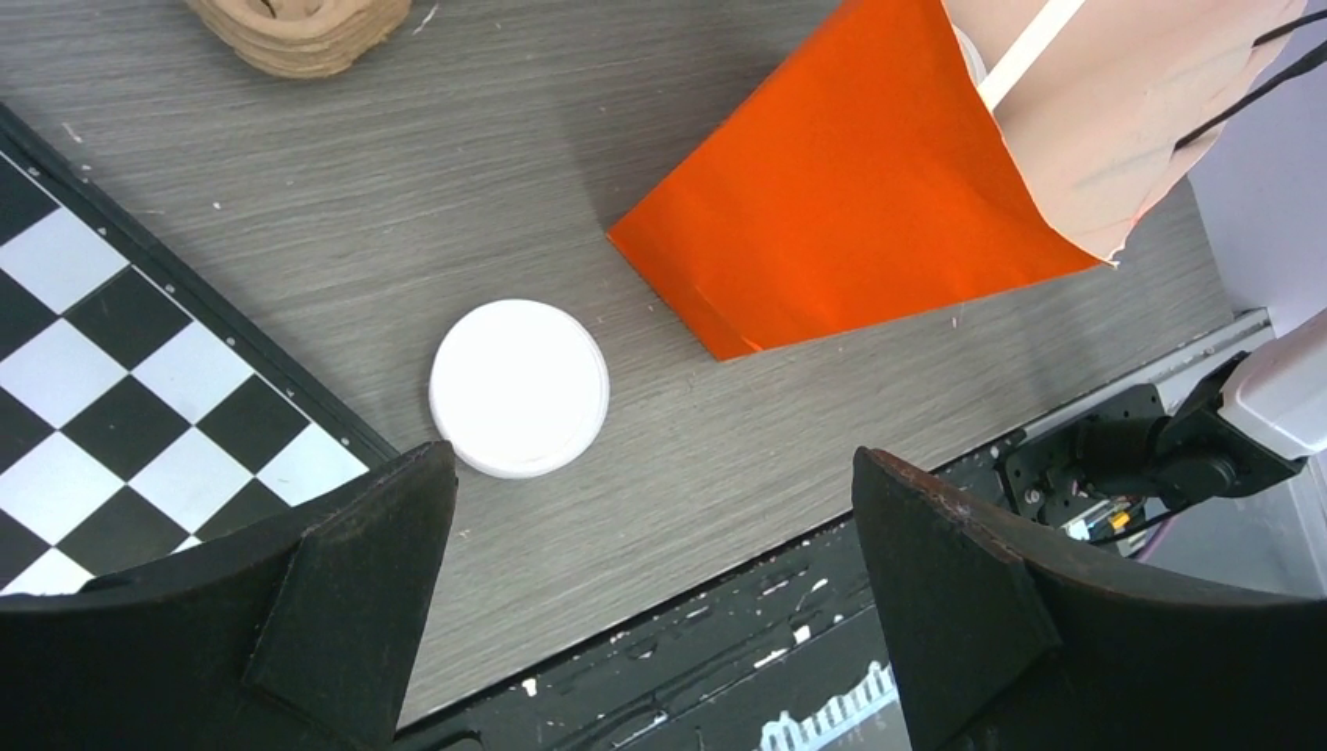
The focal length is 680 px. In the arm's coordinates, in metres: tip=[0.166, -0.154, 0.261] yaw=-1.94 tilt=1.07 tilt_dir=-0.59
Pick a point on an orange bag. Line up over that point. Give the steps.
Orange bag: at (845, 218)
Going straight down, the gripper lands at: (497, 473)
Offset right in the picture ≈ 0.108 m
Offset up in the picture ≈ 0.100 m
Picture right, in the arm's axes = (cos(yaw), sin(yaw)) = (cos(-1.94), sin(-1.94)) = (-0.361, -0.933)
Picture up, in the arm's axes = (-sin(yaw), cos(yaw)) = (0.933, -0.361)
Move = offset right × picture right + offset up × picture up = 0.108 × (-0.361, -0.933) + 0.100 × (0.933, -0.361) = (0.054, -0.137) m
Goal = tip + move = (0.166, -0.154) + (0.054, -0.137) = (0.220, -0.291) m
Length of the move = √(0.054² + (-0.137)²) = 0.147 m
Already lined up (within 0.02 m)? 0.147 ≥ 0.02, so no
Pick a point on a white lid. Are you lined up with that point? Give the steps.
White lid: at (518, 382)
Going straight down, the gripper lands at: (497, 473)
Offset right in the picture ≈ 0.008 m
Offset up in the picture ≈ 0.047 m
Picture right, in the arm's axes = (cos(yaw), sin(yaw)) = (cos(-1.94), sin(-1.94)) = (-0.361, -0.933)
Picture up, in the arm's axes = (-sin(yaw), cos(yaw)) = (0.933, -0.361)
Move = offset right × picture right + offset up × picture up = 0.008 × (-0.361, -0.933) + 0.047 × (0.933, -0.361) = (0.041, -0.024) m
Goal = tip + move = (0.166, -0.154) + (0.041, -0.024) = (0.207, -0.178) m
Length of the move = √(0.041² + (-0.024)²) = 0.048 m
Lined up (within 0.02 m)? 0.048 ≥ 0.02, so no
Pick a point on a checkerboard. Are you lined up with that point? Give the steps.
Checkerboard: at (163, 446)
Going straight down, the gripper lands at: (497, 473)
Offset right in the picture ≈ -0.150 m
Offset up in the picture ≈ 0.011 m
Picture right, in the arm's axes = (cos(yaw), sin(yaw)) = (cos(-1.94), sin(-1.94)) = (-0.361, -0.933)
Picture up, in the arm's axes = (-sin(yaw), cos(yaw)) = (0.933, -0.361)
Move = offset right × picture right + offset up × picture up = -0.150 × (-0.361, -0.933) + 0.011 × (0.933, -0.361) = (0.064, 0.136) m
Goal = tip + move = (0.166, -0.154) + (0.064, 0.136) = (0.230, -0.018) m
Length of the move = √(0.064² + 0.136²) = 0.150 m
Lined up (within 0.02 m)? 0.150 ≥ 0.02, so no
